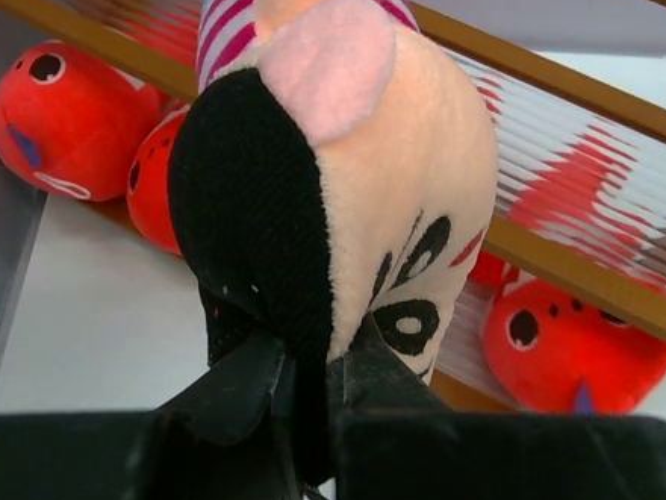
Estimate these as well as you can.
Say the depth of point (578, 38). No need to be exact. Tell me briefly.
From the lens, point (578, 38) is about 59cm away.
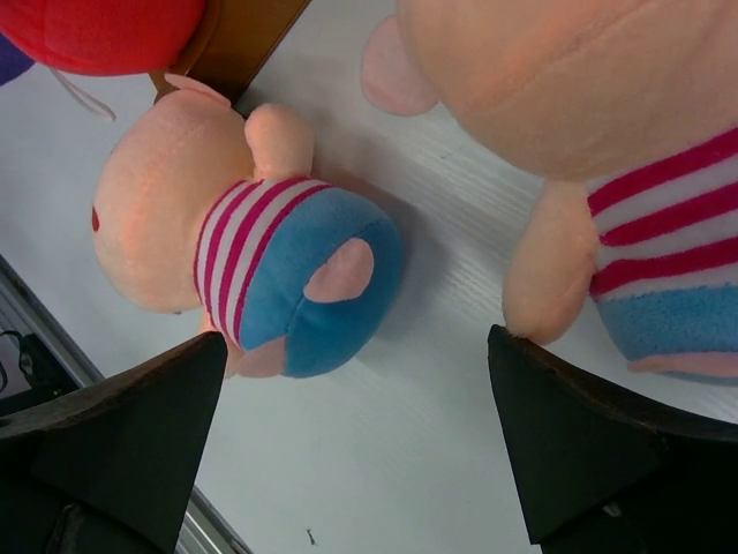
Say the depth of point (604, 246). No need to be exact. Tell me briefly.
From the lens, point (604, 246) is about 11cm away.
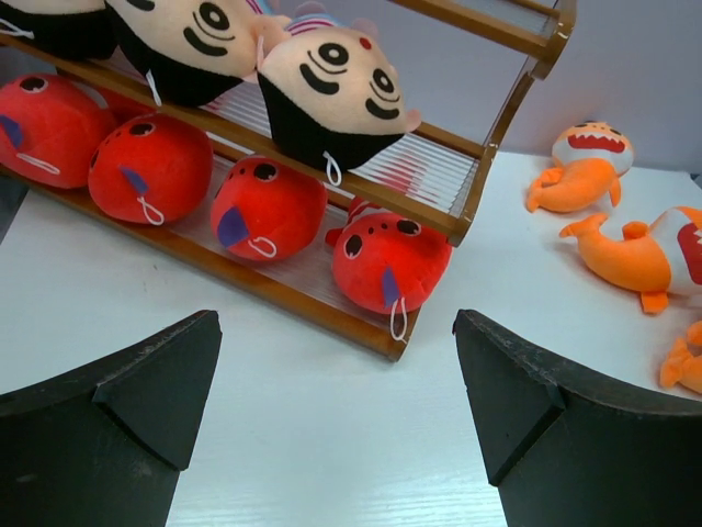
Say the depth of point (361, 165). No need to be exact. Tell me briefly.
From the lens, point (361, 165) is about 36cm away.
